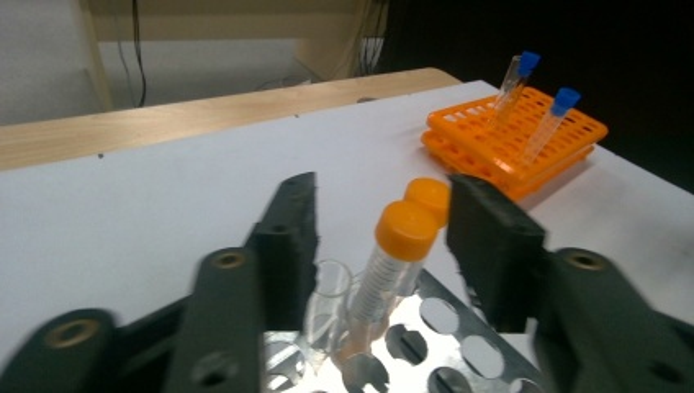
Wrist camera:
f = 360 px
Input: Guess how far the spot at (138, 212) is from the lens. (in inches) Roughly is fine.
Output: I'd estimate 10 inches.
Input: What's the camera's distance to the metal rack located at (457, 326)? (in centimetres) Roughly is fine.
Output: The camera is 16 centimetres from the metal rack located at (457, 326).
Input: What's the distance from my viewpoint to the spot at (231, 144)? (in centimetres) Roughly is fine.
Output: Roughly 35 centimetres.
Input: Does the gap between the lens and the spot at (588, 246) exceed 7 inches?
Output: yes
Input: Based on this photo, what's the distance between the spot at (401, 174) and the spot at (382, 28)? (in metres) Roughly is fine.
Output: I get 1.63 metres.
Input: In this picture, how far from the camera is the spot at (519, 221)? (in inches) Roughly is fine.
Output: I'd estimate 3 inches.
